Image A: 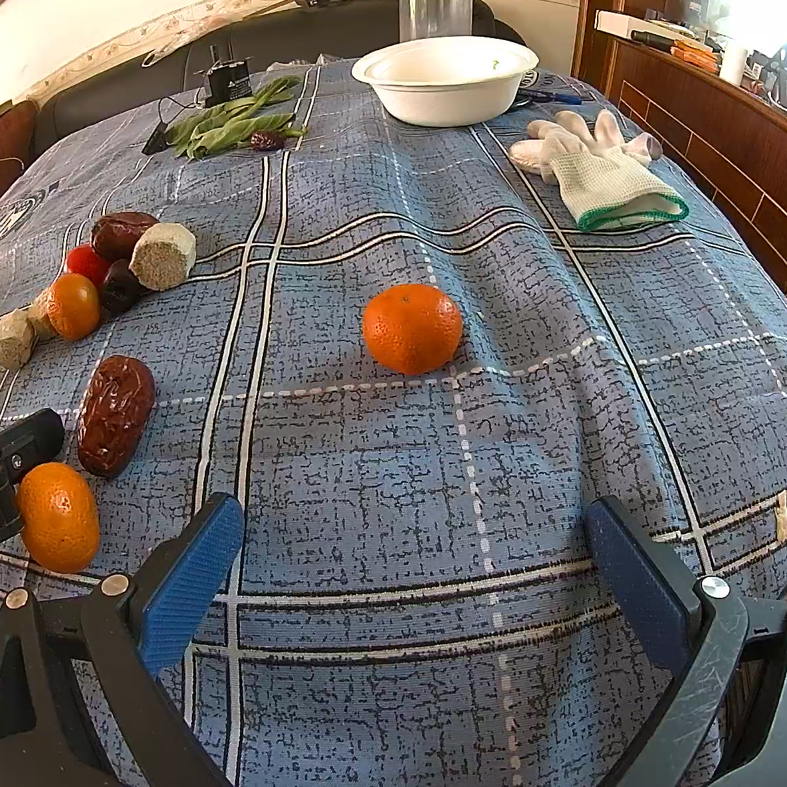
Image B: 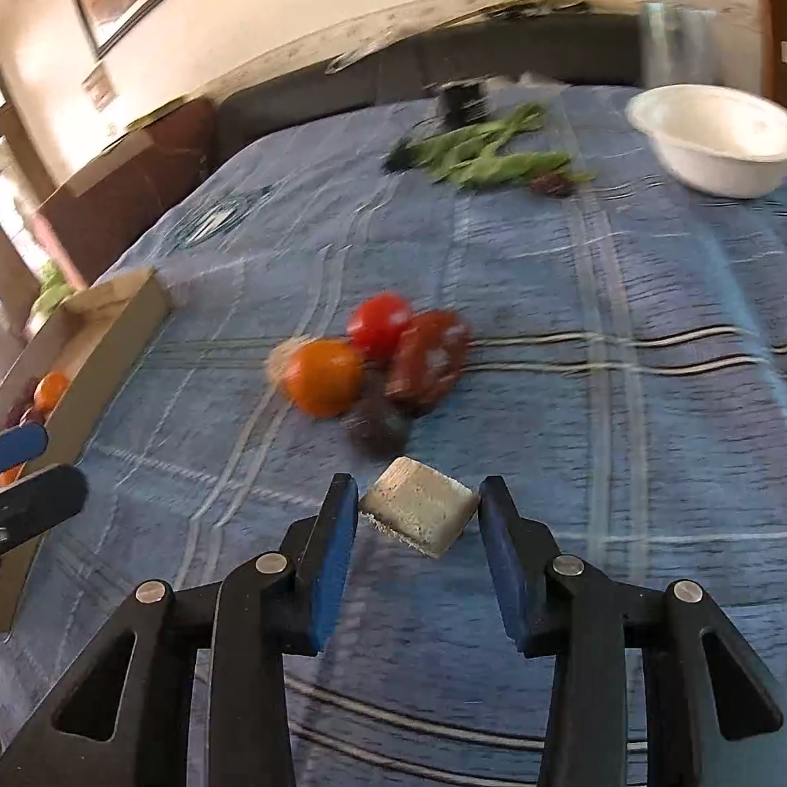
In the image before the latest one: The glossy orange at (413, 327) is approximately 0.03 m in width.
